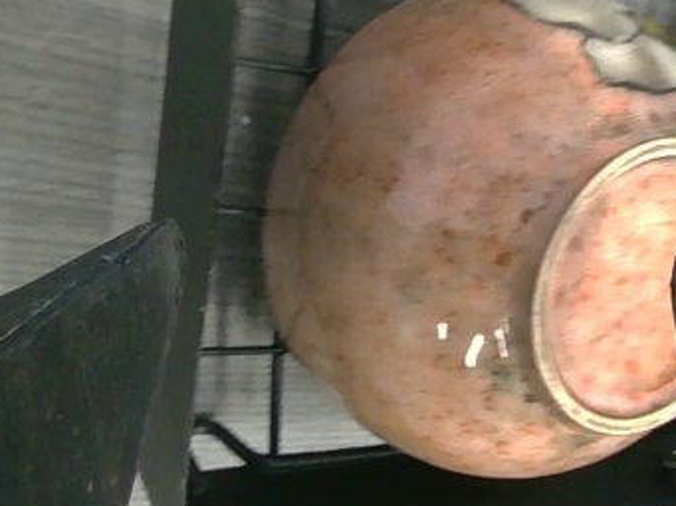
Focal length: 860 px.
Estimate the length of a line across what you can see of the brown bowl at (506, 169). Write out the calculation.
Actual size: about 11.0 cm
Edge pixels: (402, 448), (613, 3)
Size in pixels = sqrt((613 - 402)^2 + (448 - 3)^2) = 492 px
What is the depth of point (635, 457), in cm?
26.2
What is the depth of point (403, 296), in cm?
17.3
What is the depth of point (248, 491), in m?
0.211
